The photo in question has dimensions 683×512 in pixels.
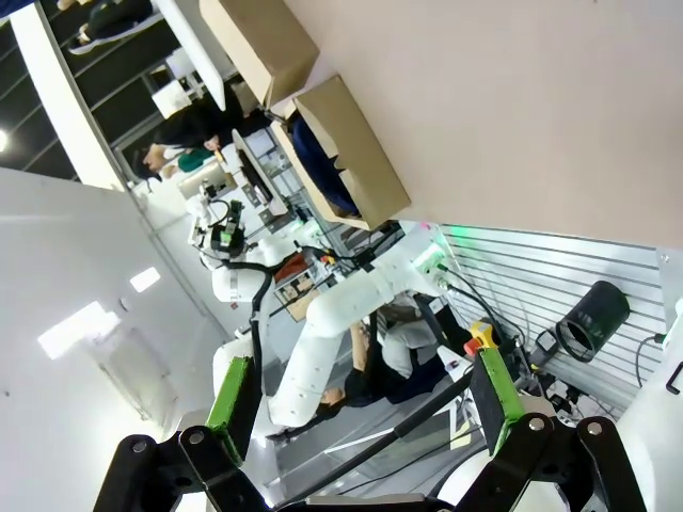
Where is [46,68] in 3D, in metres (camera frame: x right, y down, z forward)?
(-5.105, -3.397, 4.695)

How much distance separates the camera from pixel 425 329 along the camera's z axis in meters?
3.036

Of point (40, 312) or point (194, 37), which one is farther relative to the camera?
point (40, 312)

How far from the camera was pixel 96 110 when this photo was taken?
5303 millimetres

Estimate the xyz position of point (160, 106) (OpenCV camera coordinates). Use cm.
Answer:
(-228.6, -201.1, 428.9)

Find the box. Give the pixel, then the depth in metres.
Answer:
(358, 160), 0.587 metres

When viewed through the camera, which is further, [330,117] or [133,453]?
[330,117]

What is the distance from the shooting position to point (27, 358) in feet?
5.566

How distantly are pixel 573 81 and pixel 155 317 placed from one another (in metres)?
4.347

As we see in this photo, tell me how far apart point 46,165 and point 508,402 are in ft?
23.266

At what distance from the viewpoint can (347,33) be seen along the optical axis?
0.450 metres

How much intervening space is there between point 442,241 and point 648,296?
56.6 centimetres

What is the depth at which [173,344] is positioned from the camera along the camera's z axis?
3.915 m

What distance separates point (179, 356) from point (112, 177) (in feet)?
11.275

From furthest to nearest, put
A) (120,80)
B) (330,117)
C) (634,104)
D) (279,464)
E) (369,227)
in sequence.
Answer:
(120,80)
(279,464)
(369,227)
(330,117)
(634,104)

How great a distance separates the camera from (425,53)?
351 millimetres

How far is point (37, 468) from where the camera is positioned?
50.48 inches

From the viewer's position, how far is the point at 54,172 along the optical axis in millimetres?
5022
